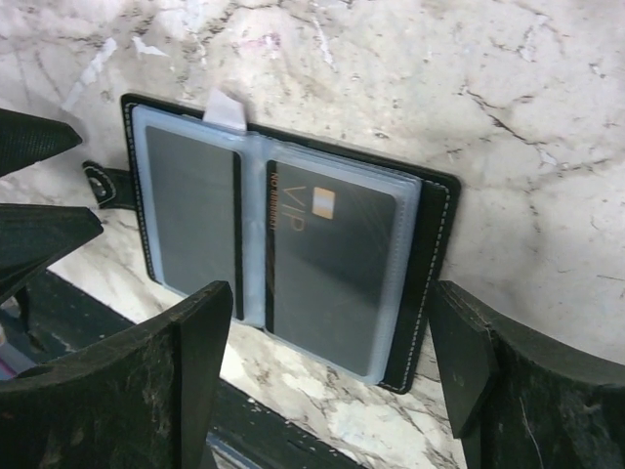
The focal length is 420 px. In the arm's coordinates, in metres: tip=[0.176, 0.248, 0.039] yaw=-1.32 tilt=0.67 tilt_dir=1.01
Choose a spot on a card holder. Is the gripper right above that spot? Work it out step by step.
Card holder: pixel (278, 212)
Spot straight below the gripper: (355, 266)
Offset right in the image ≈ -0.034 m
Offset up in the image ≈ 0.018 m
Image right, in the arm's axes = (cos(yaw), sin(yaw)) = (cos(-1.32), sin(-1.32)) = (0.248, -0.969)
Image up, in the arm's axes = (-sin(yaw), cos(yaw)) = (0.969, 0.248)
Move = offset right × image right + offset up × image up = -0.034 × (0.248, -0.969) + 0.018 × (0.969, 0.248) = (0.009, 0.037) m
Target = tip + move = (0.176, 0.248) + (0.009, 0.037) = (0.185, 0.285) m
Length of the move = √(0.009² + 0.037²) = 0.038 m
Lined up (within 0.02 m)? 0.038 ≥ 0.02, so no
